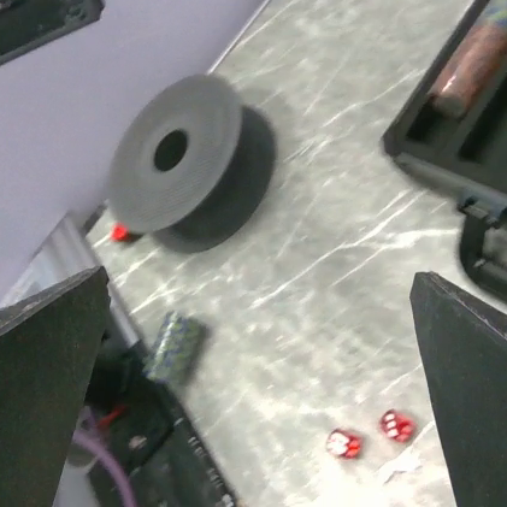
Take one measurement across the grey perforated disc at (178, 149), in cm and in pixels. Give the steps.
Actual size ≈ 19.3 cm
Opposite edges: (120, 222), (229, 86)
Size in pixels = sqrt((229 - 120)^2 + (222 - 86)^2) = 174 px
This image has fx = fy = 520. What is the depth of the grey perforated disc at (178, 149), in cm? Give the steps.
Depth = focal length * actual size / size in pixels = 520 * 19.3 / 174 = 57.7 cm
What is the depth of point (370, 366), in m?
0.425
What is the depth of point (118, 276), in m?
0.655
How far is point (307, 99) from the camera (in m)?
0.592
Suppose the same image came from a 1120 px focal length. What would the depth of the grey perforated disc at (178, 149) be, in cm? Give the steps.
Depth = focal length * actual size / size in pixels = 1120 * 19.3 / 174 = 124.2 cm
